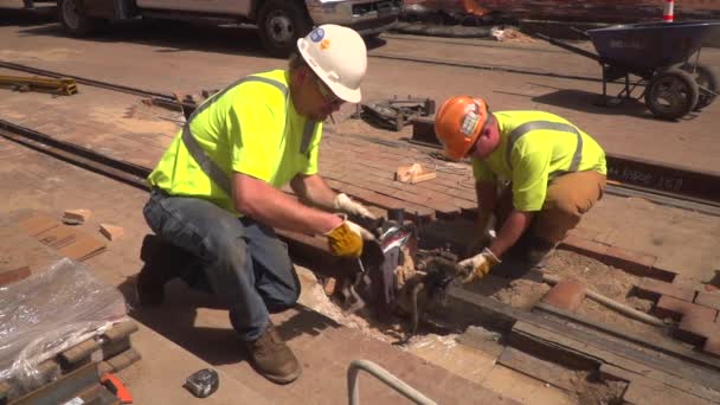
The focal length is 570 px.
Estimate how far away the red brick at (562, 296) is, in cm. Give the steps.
Opposite edges: (541, 298), (584, 298)
Actual size ~ 26.2 cm
Size in pixels = 584 - 541 = 43 px
Distance from the camera = focal length * actual size / size in pixels = 570 * 26.2 / 43 = 347.3 cm
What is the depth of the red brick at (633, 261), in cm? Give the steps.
Opposite edges: (606, 250), (654, 262)
Actual size ~ 33.5 cm
Size in pixels = sqrt((654 - 606)**2 + (262 - 250)**2) = 49 px
Distance from the camera = focal length * actual size / size in pixels = 570 * 33.5 / 49 = 389.7 cm
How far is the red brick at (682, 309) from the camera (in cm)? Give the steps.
Opposite edges: (654, 303), (717, 318)
Actual size ~ 37.1 cm
Size in pixels = sqrt((717 - 654)**2 + (318 - 303)**2) = 65 px
Distance from the camera = focal length * actual size / size in pixels = 570 * 37.1 / 65 = 325.3 cm
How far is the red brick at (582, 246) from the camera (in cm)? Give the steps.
Opposite edges: (561, 242), (603, 255)
Actual size ~ 30.6 cm
Size in pixels = sqrt((603 - 561)**2 + (255 - 242)**2) = 44 px
Distance from the camera = focal length * actual size / size in pixels = 570 * 30.6 / 44 = 396.4 cm
